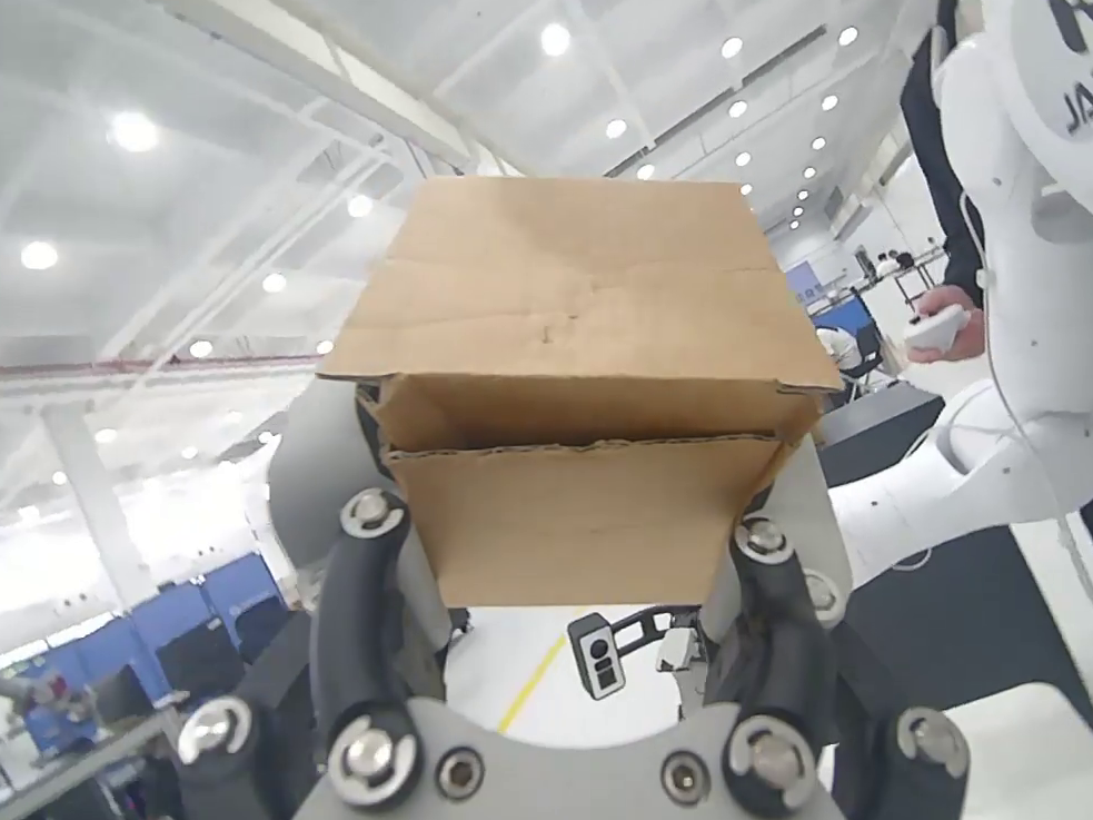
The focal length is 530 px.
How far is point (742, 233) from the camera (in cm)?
11.7
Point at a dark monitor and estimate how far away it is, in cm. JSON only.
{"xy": [202, 664], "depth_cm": 261.6}
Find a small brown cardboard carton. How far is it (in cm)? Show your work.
Position in the image: (597, 366)
Opposite edges: (376, 391), (822, 391)
Size in pixels = 822 − 376 = 446 px
Real size ≈ 7.0 cm
Distance = focal length × real size / size in pixels = 530 × 7.0 / 446 = 8.3 cm
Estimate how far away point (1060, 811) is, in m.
0.42
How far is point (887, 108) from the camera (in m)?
6.70
